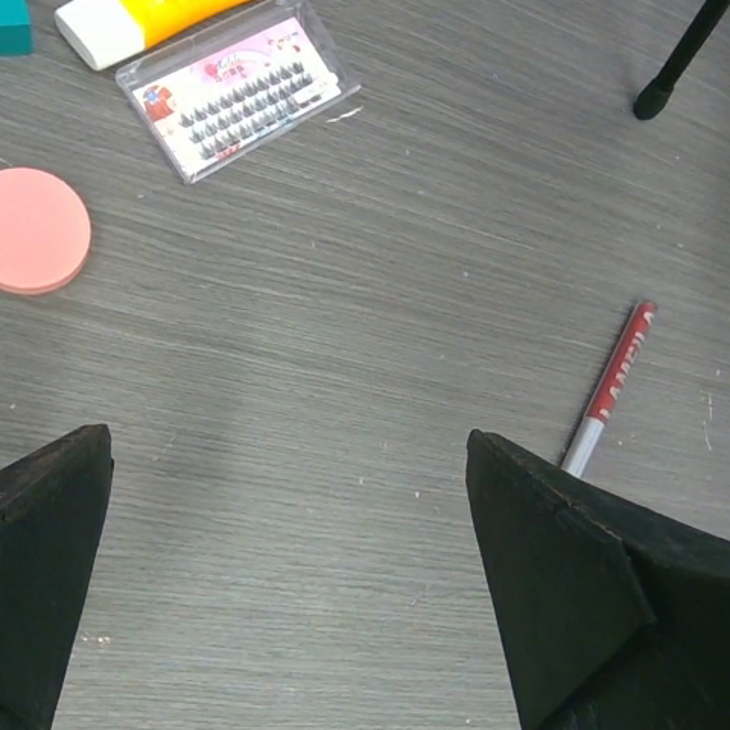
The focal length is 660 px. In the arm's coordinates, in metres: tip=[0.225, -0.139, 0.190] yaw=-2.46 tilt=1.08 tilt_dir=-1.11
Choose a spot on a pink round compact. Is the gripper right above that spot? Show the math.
Pink round compact: at (22, 213)
Going straight down, the gripper lands at: (151, 464)
Error right in the picture ≈ -0.065 m
Error up in the picture ≈ 0.108 m
Picture right, in the arm's axes = (cos(yaw), sin(yaw)) = (cos(-2.46), sin(-2.46)) = (-0.777, -0.630)
Picture up, in the arm's axes = (-sin(yaw), cos(yaw)) = (0.630, -0.777)
Move = error right * picture right + error up * picture up = -0.065 * (-0.777, -0.630) + 0.108 * (0.630, -0.777) = (0.119, -0.043) m
New position = tip + move = (0.225, -0.139) + (0.119, -0.043) = (0.344, -0.182) m
Length of the move = sqrt(0.119^2 + (-0.043)^2) = 0.127 m
Lined up (within 0.02 m)? 0.127 >= 0.02, so no
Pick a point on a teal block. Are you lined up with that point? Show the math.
Teal block: at (0, 41)
Going straight down, the gripper lands at: (151, 464)
Error right in the picture ≈ -0.079 m
Error up in the picture ≈ 0.189 m
Picture right, in the arm's axes = (cos(yaw), sin(yaw)) = (cos(-2.46), sin(-2.46)) = (-0.777, -0.630)
Picture up, in the arm's axes = (-sin(yaw), cos(yaw)) = (0.630, -0.777)
Move = error right * picture right + error up * picture up = -0.079 * (-0.777, -0.630) + 0.189 * (0.630, -0.777) = (0.180, -0.097) m
New position = tip + move = (0.225, -0.139) + (0.180, -0.097) = (0.405, -0.236) m
Length of the move = sqrt(0.180^2 + (-0.097)^2) = 0.204 m
Lined up (within 0.02 m)? 0.204 >= 0.02, so no
